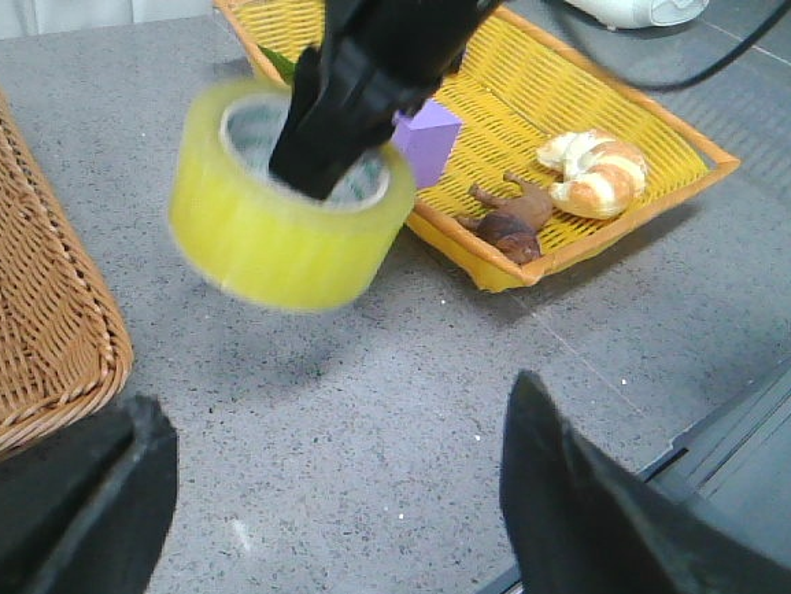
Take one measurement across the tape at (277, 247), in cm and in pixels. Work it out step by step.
True size ≈ 10.1 cm
Edges: (180, 150), (383, 258)
Size in pixels = sqrt((383 - 180)^2 + (258 - 150)^2) = 230 px
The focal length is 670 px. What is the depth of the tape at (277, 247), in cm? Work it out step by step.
Distance from the camera = focal length * true size / size in pixels = 670 * 10.1 / 230 = 29.4 cm
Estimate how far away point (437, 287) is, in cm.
48.2
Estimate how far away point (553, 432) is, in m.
0.097
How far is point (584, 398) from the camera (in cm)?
42.9
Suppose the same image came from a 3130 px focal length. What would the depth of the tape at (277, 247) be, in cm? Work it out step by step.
Distance from the camera = focal length * true size / size in pixels = 3130 * 10.1 / 230 = 137.4 cm
